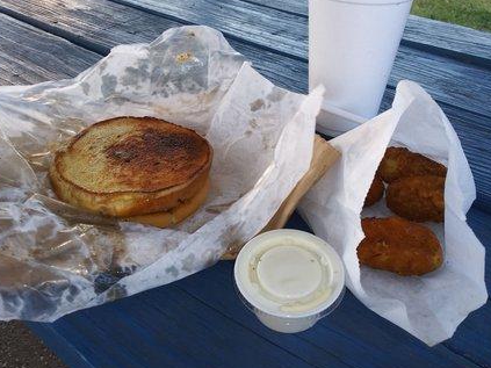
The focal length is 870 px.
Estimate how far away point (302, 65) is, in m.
0.906
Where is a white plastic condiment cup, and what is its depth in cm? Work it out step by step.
Pixel: (289, 279)
Endpoints: (235, 264), (343, 295)
Apparent span = √((343 - 235)² + (295 - 264)²) = 112 px
Actual span ≈ 7.2 cm
Distance = focal length × actual span / apparent span = 870 × 7.2 / 112 = 55.9 cm
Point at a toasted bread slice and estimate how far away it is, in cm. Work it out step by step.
Pixel: (131, 166)
Endpoints: (50, 174), (211, 159)
Apparent span = √((211 - 50)² + (174 - 159)²) = 162 px
Actual span ≈ 12.3 cm
Distance = focal length × actual span / apparent span = 870 × 12.3 / 162 = 66.1 cm
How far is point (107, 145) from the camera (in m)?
0.686
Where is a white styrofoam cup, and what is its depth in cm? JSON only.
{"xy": [356, 24], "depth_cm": 69.4}
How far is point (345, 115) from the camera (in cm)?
72.3
